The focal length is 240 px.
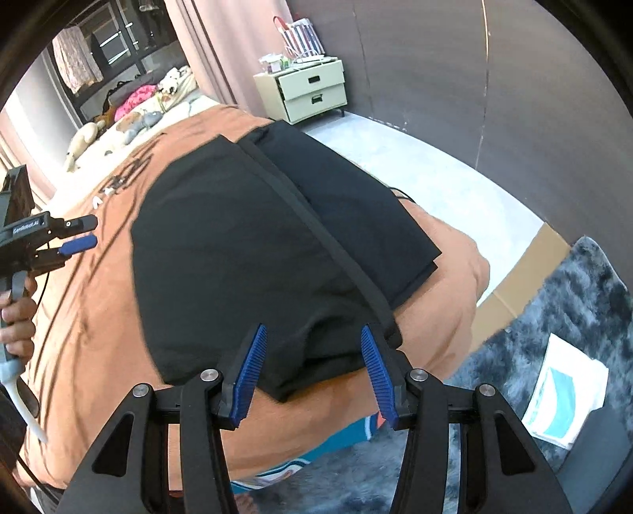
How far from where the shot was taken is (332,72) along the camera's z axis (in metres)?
1.267

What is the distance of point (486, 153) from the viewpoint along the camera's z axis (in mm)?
916

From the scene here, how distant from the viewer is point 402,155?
46.30 inches

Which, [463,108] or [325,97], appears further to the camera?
[325,97]

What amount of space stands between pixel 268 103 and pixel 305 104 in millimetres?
290

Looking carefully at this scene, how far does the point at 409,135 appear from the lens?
4.164ft

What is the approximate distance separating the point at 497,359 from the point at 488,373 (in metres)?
0.056

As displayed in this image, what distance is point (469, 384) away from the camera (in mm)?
556

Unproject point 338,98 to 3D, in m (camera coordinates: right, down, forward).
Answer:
(0.141, -1.158, 1.448)

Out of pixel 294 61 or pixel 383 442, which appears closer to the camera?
pixel 383 442

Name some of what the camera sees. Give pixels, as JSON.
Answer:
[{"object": "black pants", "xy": [245, 253]}]

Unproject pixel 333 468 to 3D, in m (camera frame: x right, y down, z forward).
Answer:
(0.042, 0.531, 0.491)

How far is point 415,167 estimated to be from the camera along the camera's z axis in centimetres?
110.5

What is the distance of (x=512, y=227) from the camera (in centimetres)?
80.1

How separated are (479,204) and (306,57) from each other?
1473 mm

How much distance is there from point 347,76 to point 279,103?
0.486 metres

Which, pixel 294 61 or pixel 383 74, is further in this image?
pixel 294 61

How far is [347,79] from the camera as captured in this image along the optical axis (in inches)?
51.06
